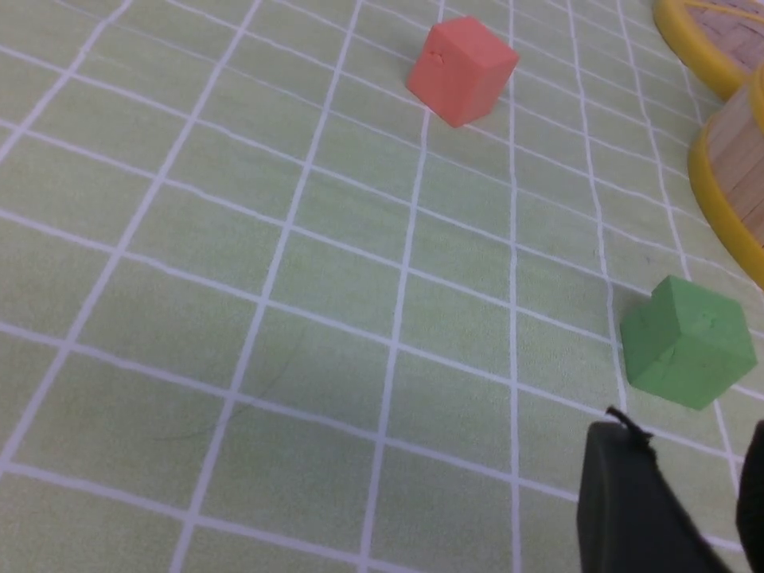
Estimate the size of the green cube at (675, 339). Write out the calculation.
True span: about 5.4 cm
Edges: (624, 318), (749, 370)
Span in the image = sqrt((749 - 624)^2 + (370 - 318)^2) = 135 px
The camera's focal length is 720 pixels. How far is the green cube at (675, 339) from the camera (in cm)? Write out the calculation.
Distance from the camera = focal length * true span / span in the image = 720 * 5.4 / 135 = 28.8 cm
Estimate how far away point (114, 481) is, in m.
0.188
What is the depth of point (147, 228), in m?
0.246
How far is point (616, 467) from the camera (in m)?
0.098
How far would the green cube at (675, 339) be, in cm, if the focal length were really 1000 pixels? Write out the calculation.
Distance from the camera = focal length * true span / span in the image = 1000 * 5.4 / 135 = 40.0 cm
